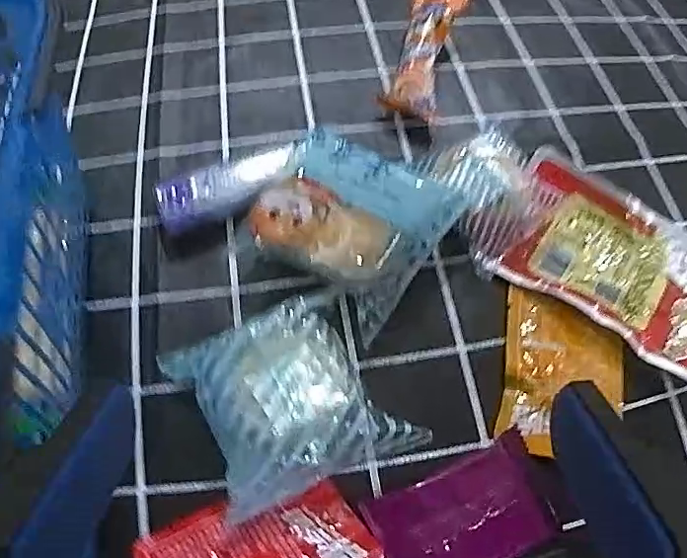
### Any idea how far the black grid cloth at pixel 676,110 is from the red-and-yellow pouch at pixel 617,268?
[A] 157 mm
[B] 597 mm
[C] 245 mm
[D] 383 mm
A

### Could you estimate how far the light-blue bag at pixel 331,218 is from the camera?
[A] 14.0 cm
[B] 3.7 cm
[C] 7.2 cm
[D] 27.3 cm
D

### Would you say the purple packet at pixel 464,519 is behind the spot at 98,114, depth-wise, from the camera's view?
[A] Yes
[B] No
B

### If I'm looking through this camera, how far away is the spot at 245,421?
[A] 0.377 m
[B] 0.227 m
B

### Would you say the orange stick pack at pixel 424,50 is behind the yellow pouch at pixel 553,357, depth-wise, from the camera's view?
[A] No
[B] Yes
B

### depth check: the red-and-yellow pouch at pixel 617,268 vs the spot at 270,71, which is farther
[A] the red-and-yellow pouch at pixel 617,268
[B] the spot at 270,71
B

